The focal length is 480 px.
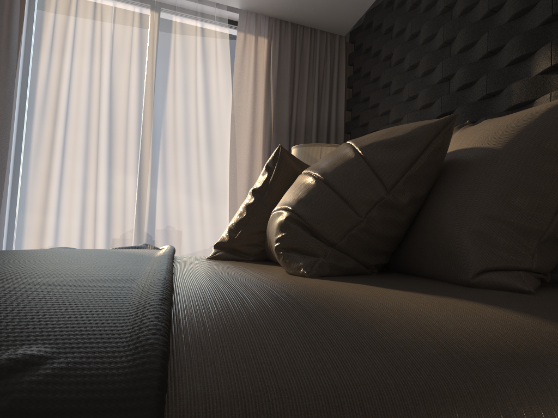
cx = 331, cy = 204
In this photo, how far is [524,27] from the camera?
2028 millimetres

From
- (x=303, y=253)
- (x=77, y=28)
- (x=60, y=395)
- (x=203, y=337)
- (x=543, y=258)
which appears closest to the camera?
(x=60, y=395)

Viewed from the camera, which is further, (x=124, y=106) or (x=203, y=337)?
(x=124, y=106)

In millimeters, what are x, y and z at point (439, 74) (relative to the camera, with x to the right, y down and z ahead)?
(591, -710, 2625)

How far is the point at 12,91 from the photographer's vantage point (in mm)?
3112

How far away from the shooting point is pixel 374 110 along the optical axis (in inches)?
141

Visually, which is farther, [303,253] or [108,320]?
[303,253]

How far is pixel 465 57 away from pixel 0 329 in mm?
2376

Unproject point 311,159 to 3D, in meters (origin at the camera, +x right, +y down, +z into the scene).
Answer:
(-0.11, -0.26, 2.72)

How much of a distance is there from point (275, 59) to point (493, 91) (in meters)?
2.26

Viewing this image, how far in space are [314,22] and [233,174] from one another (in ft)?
4.78

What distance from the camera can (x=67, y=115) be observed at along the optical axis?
3288mm

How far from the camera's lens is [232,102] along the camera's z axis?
150 inches

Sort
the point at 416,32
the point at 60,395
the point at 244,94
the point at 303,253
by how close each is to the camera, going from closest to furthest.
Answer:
1. the point at 60,395
2. the point at 303,253
3. the point at 416,32
4. the point at 244,94

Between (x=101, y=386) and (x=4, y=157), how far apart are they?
329 centimetres

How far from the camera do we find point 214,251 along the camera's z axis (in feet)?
5.32

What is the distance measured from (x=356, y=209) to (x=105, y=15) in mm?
3183

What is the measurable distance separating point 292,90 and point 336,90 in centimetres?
39

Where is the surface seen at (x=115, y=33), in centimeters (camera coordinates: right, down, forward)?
(-154, -122, 342)

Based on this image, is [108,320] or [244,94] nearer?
[108,320]

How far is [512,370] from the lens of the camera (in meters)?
0.57

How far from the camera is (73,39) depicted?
3344mm

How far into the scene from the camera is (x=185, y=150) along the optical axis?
12.0 feet
